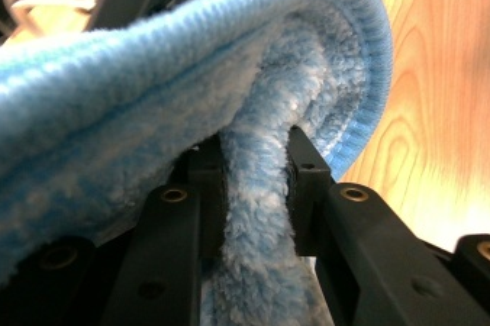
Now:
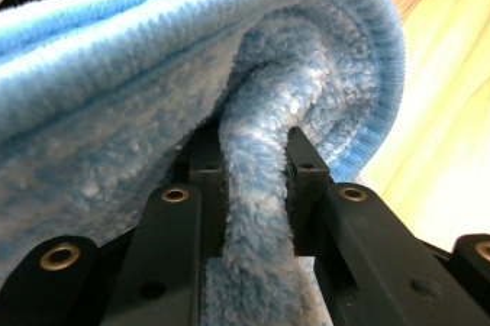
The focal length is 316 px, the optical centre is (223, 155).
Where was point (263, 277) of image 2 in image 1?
moved
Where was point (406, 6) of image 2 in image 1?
hidden
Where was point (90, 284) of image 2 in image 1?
on the gripper
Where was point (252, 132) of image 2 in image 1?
moved
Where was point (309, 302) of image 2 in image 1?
moved
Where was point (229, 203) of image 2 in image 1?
moved
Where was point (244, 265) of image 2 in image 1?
moved
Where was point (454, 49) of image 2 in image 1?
hidden
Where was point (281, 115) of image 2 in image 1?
moved
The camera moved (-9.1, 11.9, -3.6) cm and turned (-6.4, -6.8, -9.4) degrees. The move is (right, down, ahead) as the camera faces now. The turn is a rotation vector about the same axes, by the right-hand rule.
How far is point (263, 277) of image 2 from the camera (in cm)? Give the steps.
Match in image 1: it moved, so can't triangulate
Depth ≈ 7.9 cm
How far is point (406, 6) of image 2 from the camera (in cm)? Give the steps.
Match in image 1: hidden, so can't triangulate
Depth ≈ 22.8 cm
